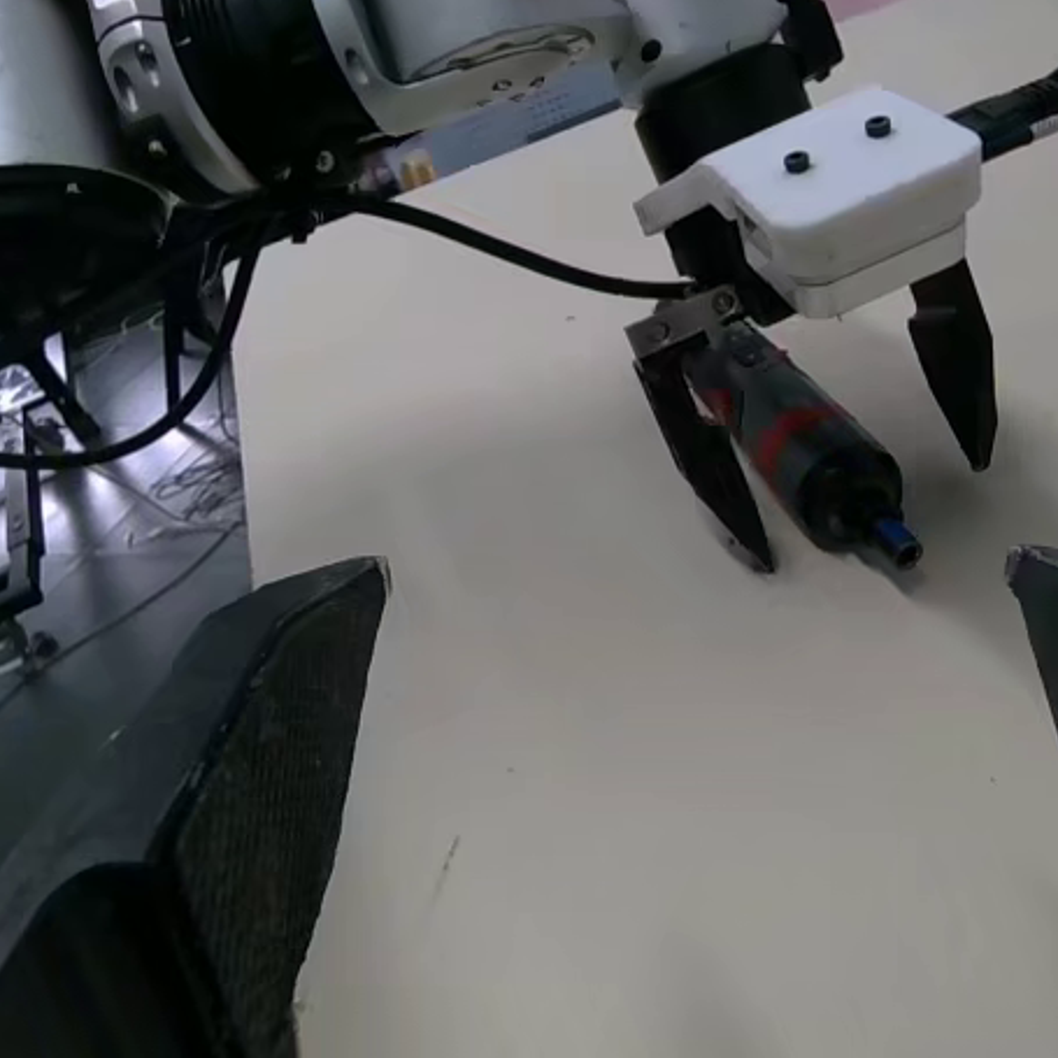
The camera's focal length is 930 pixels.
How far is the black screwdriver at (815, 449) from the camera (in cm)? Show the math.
Actual size ≈ 3.3 cm
Edges: (772, 487), (851, 419)
Size in the image = √((851 - 772)² + (487 - 419)²) = 104 px
Distance = focal length · actual size / size in the image = 930 · 3.3 / 104 = 29.5 cm
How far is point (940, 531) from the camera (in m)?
0.295
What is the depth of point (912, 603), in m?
0.276
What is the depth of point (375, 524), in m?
0.381
